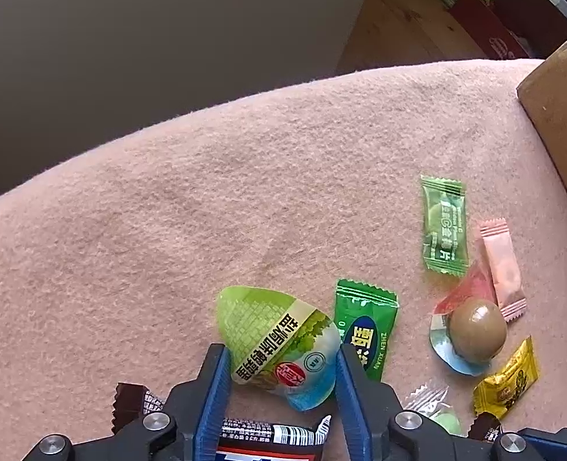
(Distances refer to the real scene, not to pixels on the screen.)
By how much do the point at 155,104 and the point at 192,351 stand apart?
28.37 inches

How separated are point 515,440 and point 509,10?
0.773 metres

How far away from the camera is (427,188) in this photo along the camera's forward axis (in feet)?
0.500

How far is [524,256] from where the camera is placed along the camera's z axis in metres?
0.156

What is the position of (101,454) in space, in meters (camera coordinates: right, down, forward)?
(-0.044, 0.053, 0.065)

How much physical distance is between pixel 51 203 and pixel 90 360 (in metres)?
0.067

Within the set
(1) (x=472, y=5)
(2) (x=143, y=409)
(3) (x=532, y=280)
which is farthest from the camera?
(1) (x=472, y=5)

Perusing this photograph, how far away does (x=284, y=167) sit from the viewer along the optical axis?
0.146 metres

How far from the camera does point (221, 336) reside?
0.386 feet

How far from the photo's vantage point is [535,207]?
16.7 centimetres

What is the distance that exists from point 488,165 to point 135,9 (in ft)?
1.824

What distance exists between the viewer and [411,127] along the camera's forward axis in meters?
0.165

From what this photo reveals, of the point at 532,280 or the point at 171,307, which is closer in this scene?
the point at 171,307

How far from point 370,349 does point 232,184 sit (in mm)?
83

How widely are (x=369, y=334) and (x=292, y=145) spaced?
8.4cm

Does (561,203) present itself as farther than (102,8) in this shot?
No

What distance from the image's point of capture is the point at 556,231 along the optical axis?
16.6cm

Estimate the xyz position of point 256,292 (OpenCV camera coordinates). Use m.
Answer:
(-0.009, 0.020, 0.114)

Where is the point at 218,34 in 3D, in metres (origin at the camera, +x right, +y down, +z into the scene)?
(-0.125, -0.383, 0.610)

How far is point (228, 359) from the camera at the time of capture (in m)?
0.112

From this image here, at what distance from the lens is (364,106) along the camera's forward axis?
0.163 m

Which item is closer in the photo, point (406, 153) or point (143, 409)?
point (143, 409)

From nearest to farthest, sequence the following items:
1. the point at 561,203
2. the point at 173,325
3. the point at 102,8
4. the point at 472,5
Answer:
the point at 173,325, the point at 561,203, the point at 102,8, the point at 472,5
